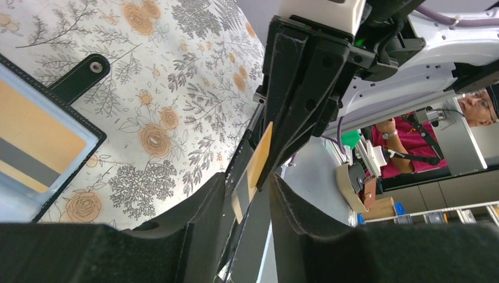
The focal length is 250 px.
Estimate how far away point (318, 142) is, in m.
0.807
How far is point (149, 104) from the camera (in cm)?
30.8
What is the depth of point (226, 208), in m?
0.359
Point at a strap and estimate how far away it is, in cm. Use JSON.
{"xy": [83, 76], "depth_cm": 23.1}
